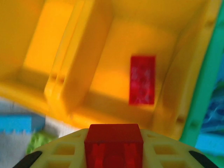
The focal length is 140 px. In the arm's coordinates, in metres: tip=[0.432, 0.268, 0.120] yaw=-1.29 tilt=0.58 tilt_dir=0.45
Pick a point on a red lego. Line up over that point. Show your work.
Red lego: at (113, 142)
Spot straight below the gripper: (114, 136)
Gap right in the image ≈ 0.002 m
Gap up in the image ≈ 0.004 m
Image right, in the arm's axes = (cos(yaw), sin(yaw)) = (cos(-1.29), sin(-1.29)) = (0.277, -0.961)
Image up, in the arm's axes = (-sin(yaw), cos(yaw)) = (0.961, 0.277)
Move = gap right · image right + gap up · image up = 0.002 · (0.277, -0.961) + 0.004 · (0.961, 0.277) = (0.004, -0.001) m
Goal = tip + move = (0.432, 0.268) + (0.004, -0.001) = (0.436, 0.267) m
Length of the move = √(0.004² + (-0.001)²) = 0.004 m
Already lined up (within 0.02 m)? 0.004 < 0.02, so yes
